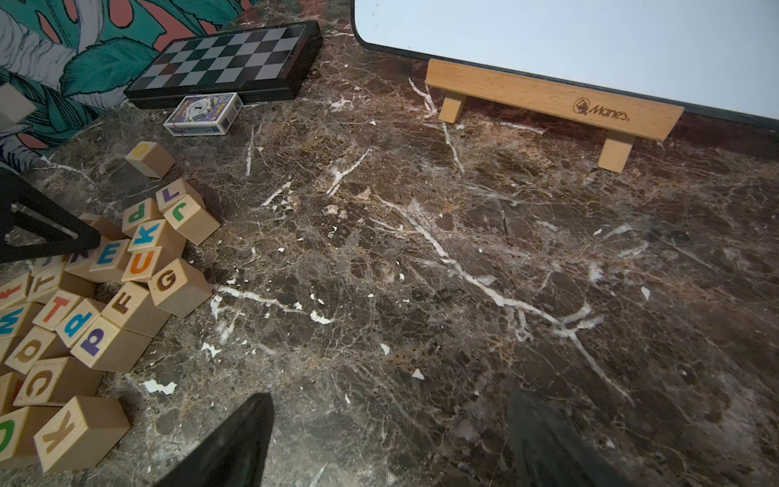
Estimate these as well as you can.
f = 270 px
(1) Moving a pointer rightward across the image, is the letter block at (179, 288) reached after the wooden easel?
A. yes B. no
Solution: B
(2) To widen the gap between the wooden easel and the letter block at (179, 288), which way in the picture should the wooden easel be slid, right or left?
A. left B. right
Solution: B
(3) If fog creeps into the image from the bottom edge, which of the wooden easel or the letter block at (179, 288) is swallowed first?
A. the wooden easel B. the letter block
Solution: B
